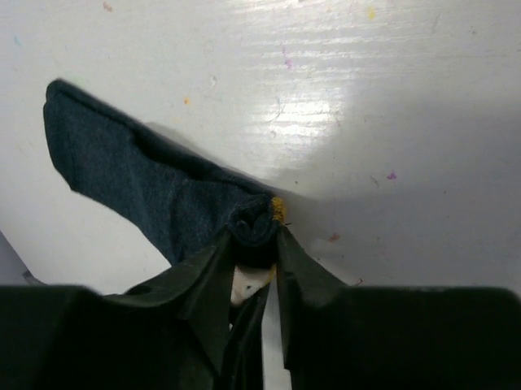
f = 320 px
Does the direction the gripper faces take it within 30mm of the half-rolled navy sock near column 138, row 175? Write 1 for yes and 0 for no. 0
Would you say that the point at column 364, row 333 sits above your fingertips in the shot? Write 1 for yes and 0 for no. 0
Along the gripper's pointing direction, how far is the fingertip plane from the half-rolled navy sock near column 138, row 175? 40mm
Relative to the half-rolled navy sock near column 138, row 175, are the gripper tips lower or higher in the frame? lower
